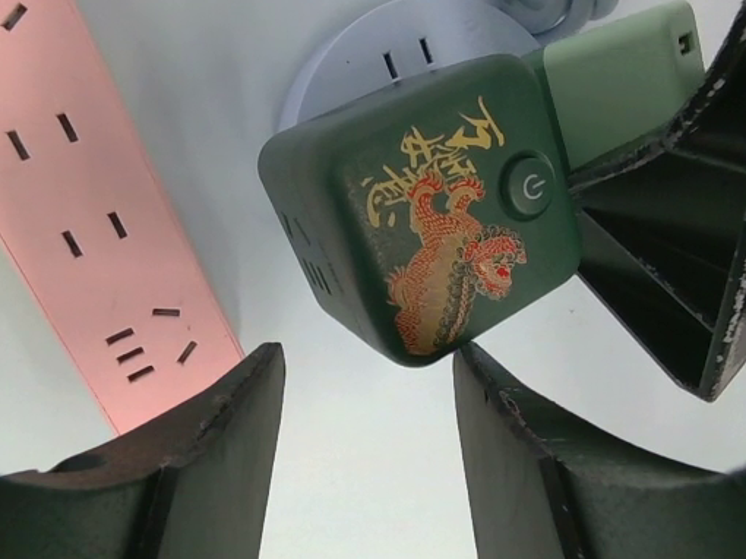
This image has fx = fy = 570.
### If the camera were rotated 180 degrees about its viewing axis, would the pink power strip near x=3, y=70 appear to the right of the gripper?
Yes

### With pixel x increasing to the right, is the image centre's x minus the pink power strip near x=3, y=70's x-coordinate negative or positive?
Positive

